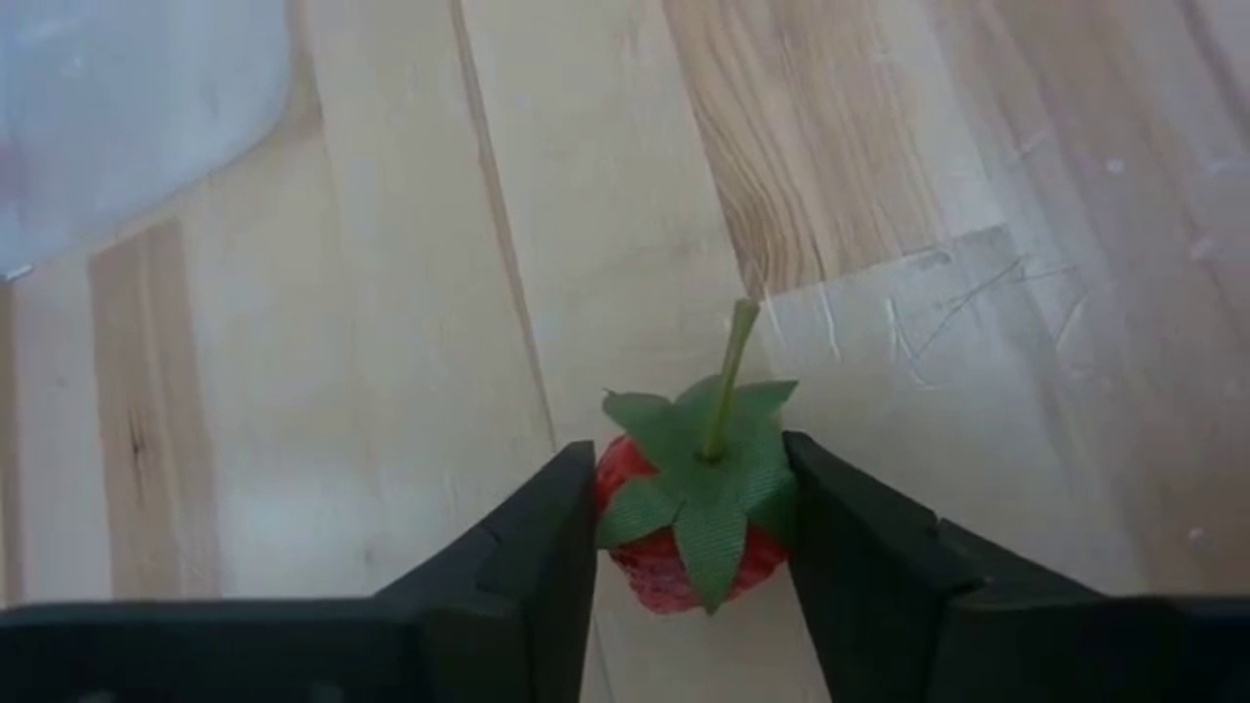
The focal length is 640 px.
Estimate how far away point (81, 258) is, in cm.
17.8
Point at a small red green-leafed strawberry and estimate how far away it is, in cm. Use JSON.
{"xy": [696, 491], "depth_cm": 8.7}
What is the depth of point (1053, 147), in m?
0.10
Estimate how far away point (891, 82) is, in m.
0.11
